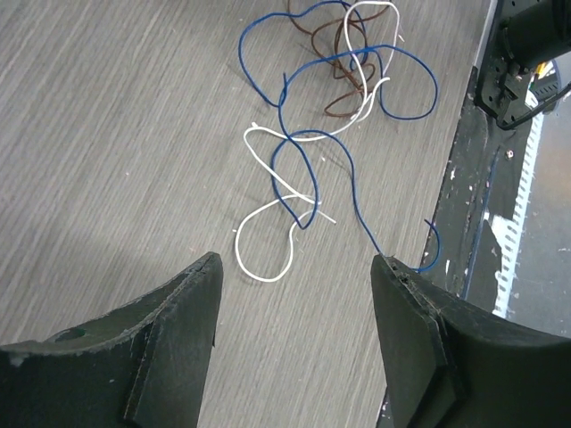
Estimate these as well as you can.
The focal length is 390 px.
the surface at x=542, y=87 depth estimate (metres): 0.462
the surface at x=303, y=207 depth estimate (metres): 0.302
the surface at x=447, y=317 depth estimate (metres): 0.081
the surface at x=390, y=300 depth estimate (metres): 0.115
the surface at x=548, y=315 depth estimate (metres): 0.419
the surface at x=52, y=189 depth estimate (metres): 0.232
